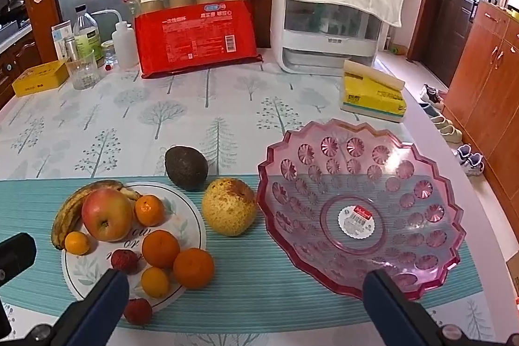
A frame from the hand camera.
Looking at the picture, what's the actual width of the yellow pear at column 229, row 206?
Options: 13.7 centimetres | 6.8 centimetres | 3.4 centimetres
6.8 centimetres
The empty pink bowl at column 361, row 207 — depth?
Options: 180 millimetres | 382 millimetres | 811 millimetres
382 millimetres
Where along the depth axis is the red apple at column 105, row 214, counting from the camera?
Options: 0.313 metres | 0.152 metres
0.313 metres
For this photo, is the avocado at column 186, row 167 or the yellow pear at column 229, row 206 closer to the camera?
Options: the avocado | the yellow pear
the yellow pear
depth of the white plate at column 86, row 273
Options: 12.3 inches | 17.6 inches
12.3 inches
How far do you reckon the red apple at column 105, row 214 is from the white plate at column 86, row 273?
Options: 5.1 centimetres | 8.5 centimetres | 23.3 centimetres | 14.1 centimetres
8.5 centimetres
